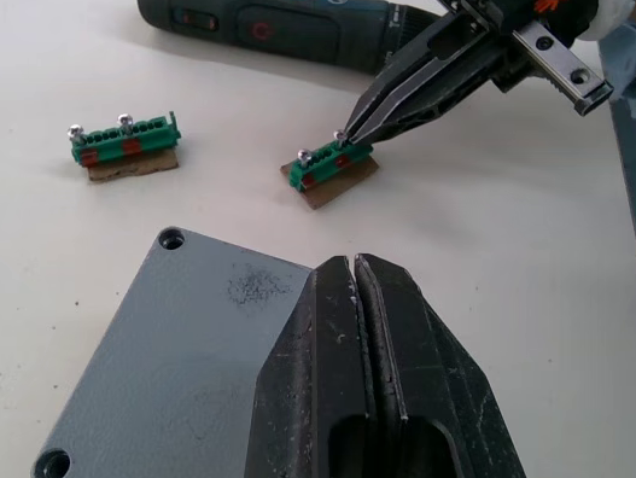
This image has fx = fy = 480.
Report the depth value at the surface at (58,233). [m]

around 0.197 m

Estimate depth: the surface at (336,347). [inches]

around 2.6 in

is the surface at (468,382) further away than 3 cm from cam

yes

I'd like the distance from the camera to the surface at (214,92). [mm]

around 251 mm

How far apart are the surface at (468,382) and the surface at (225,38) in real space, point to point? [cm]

around 24.1 cm

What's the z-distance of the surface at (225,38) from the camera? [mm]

around 256 mm

